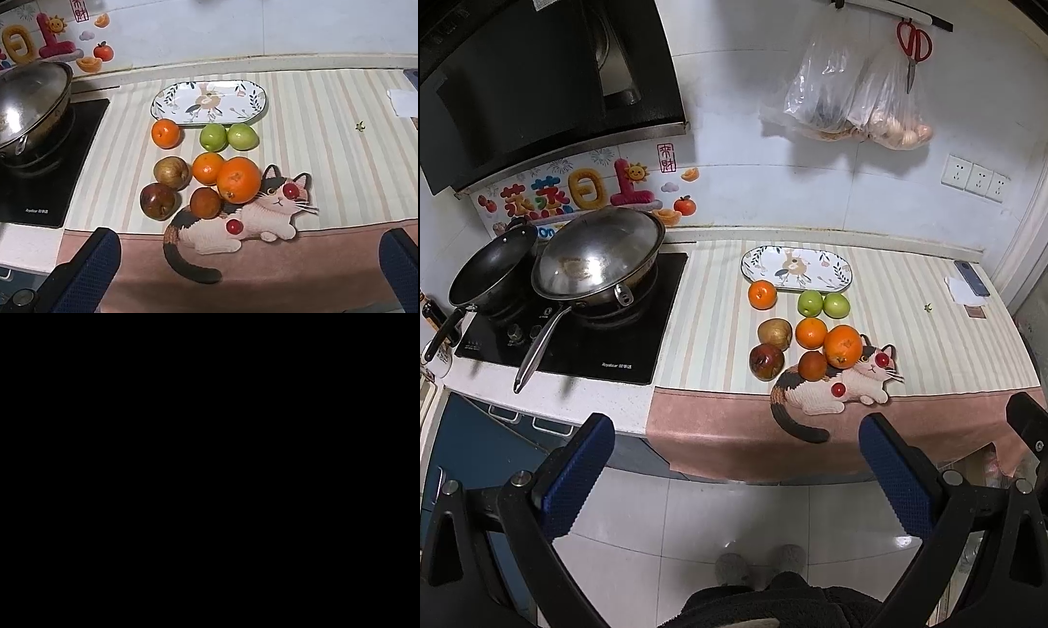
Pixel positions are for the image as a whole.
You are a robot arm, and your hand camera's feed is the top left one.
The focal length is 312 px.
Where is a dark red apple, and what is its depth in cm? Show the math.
Pixel: (157, 200)
Edge pixels: (140, 194), (174, 208)
Apparent size = √((174 - 140)² + (208 - 194)²) = 37 px
True size ≈ 6.2 cm
Depth = focal length × true size / apparent size = 312 × 6.2 / 37 = 52.3 cm
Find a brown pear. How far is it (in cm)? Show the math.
Pixel: (171, 171)
Edge pixels: (156, 164), (190, 180)
Apparent size = √((190 - 156)² + (180 - 164)²) = 38 px
True size ≈ 7.0 cm
Depth = focal length × true size / apparent size = 312 × 7.0 / 38 = 57.5 cm
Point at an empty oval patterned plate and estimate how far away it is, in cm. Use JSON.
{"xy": [209, 102], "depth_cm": 72.0}
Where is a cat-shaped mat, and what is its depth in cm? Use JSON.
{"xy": [246, 228], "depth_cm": 50.5}
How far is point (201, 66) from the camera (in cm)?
79.0
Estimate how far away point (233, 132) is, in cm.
60.5
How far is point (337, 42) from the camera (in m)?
0.757
